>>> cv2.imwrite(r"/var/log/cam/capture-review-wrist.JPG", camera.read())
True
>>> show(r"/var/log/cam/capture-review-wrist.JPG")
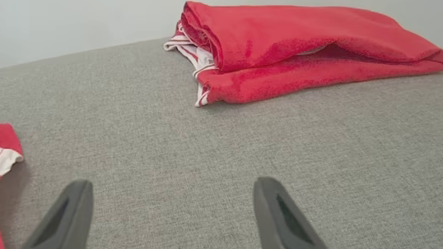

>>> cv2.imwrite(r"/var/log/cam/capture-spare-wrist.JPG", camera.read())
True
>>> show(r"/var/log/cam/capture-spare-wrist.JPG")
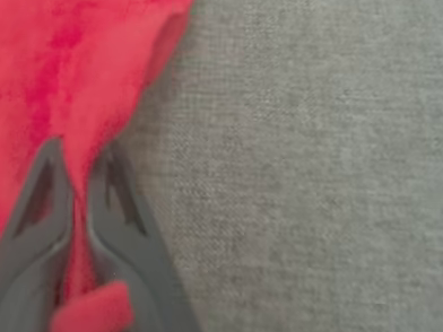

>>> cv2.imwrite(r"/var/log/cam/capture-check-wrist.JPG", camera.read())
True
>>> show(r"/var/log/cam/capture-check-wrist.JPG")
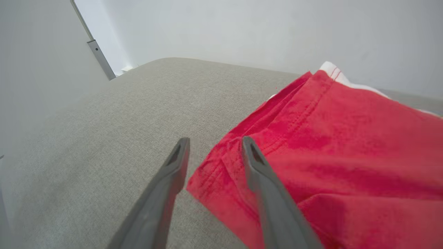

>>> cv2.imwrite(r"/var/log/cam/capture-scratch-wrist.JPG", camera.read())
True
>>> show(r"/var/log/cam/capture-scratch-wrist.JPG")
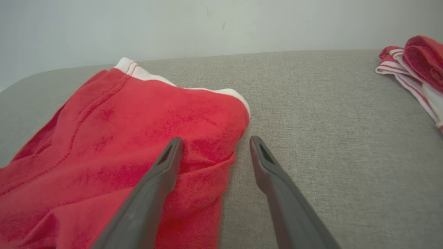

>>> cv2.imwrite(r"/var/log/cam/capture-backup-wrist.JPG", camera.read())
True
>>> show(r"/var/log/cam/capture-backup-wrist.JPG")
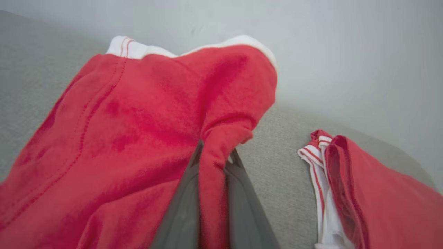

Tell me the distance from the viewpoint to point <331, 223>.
147 mm.
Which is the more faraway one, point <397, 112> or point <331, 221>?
Point <397, 112>.
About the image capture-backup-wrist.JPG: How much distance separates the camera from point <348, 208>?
142 mm.
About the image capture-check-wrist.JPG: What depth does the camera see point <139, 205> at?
67 mm.
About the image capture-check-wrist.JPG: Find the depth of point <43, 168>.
239 mm.
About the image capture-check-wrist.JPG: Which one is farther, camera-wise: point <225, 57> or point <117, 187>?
Point <225, 57>.
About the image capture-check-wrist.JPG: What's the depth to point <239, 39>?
525 mm.
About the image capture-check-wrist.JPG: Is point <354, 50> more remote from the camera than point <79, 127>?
Yes.
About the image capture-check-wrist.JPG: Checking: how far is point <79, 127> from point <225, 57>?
476 mm.
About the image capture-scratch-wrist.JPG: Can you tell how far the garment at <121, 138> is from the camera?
129 mm.
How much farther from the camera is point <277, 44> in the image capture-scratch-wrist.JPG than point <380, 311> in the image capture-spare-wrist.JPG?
289 mm.
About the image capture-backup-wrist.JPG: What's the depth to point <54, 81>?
197 mm.
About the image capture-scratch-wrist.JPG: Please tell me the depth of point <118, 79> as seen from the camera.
156 mm.
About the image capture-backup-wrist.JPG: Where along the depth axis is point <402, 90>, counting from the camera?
324 mm.
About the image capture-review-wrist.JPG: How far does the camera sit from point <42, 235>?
83 mm.
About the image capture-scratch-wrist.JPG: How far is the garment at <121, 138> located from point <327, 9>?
457 mm.
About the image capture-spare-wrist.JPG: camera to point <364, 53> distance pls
157 mm.
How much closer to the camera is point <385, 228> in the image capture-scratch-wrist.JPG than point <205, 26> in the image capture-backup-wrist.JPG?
237 mm.
